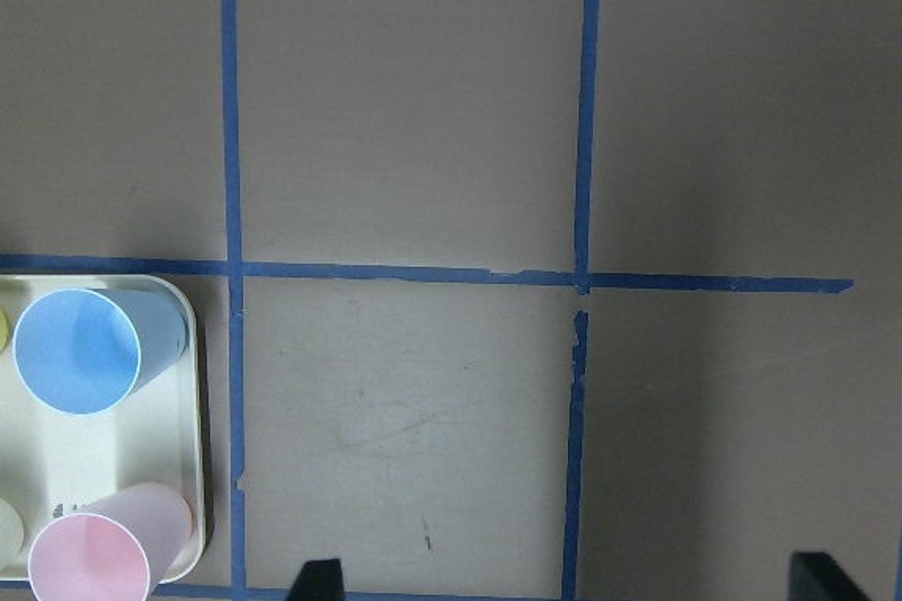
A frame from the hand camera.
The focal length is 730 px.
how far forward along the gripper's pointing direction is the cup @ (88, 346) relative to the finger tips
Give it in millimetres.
317 millimetres.

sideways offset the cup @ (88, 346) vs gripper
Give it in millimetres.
Left 289 millimetres.

